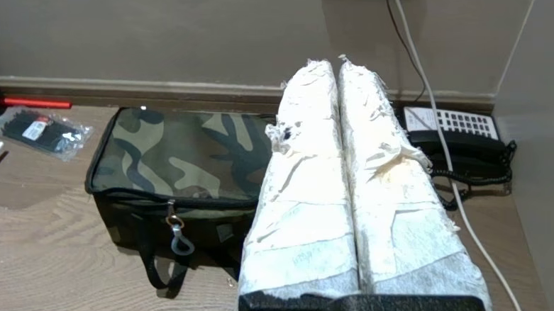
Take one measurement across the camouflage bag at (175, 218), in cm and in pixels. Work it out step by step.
True size ≈ 30.5 cm
Edges: (171, 289), (182, 112)
Size in the image = sqrt((182 - 171)^2 + (289 - 112)^2) = 177 px
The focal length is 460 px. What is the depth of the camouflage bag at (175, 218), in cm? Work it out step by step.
Distance = focal length * true size / size in the image = 460 * 30.5 / 177 = 79.3 cm
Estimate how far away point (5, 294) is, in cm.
77.3
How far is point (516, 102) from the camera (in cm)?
91.3
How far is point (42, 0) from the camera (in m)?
0.89
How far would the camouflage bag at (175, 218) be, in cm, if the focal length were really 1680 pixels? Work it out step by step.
Distance = focal length * true size / size in the image = 1680 * 30.5 / 177 = 289.5 cm
